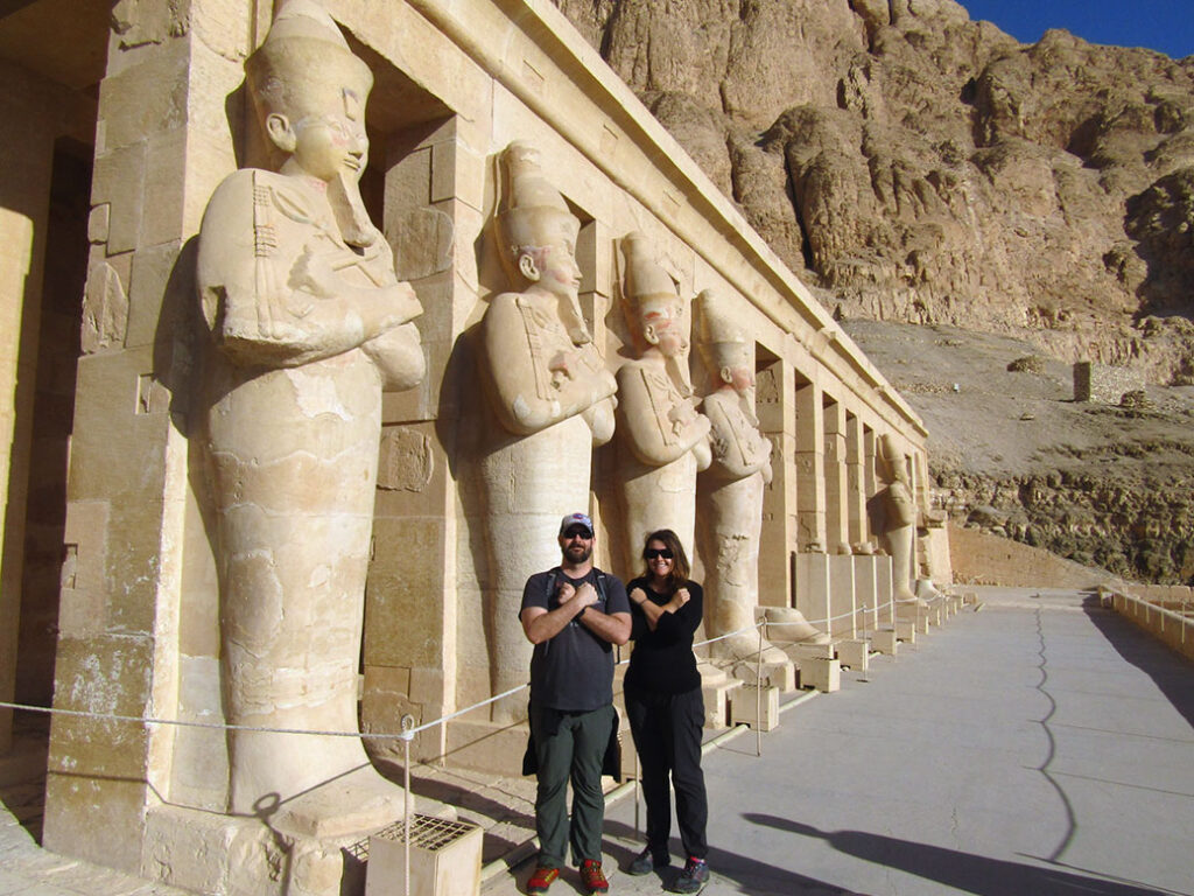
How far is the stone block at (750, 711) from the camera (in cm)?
544.9
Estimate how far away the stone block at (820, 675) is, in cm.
700.0
